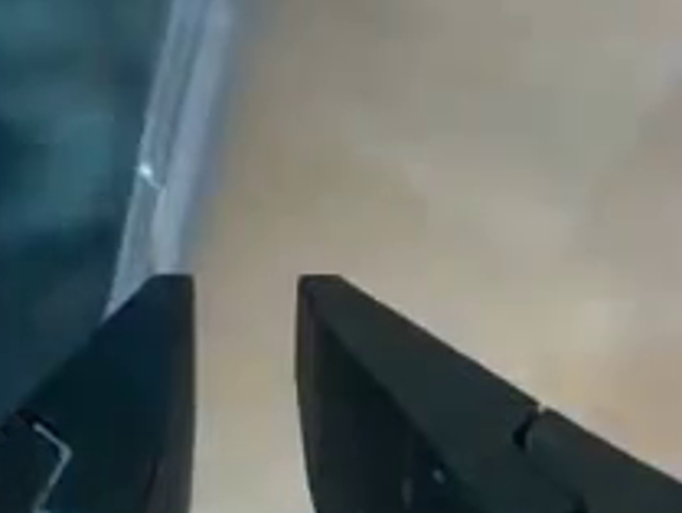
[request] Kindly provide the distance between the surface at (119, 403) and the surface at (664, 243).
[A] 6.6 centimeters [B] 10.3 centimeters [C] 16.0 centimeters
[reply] [A] 6.6 centimeters
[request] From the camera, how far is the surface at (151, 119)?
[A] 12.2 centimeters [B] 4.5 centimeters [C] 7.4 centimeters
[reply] [A] 12.2 centimeters
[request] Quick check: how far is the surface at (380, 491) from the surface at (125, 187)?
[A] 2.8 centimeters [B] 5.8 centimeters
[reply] [B] 5.8 centimeters
